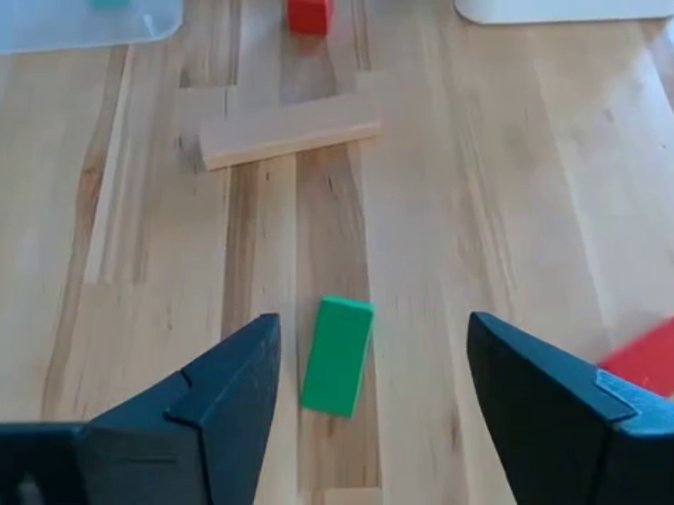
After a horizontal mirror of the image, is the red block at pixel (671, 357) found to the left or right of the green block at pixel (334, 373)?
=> left
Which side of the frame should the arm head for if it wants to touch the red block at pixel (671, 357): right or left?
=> right
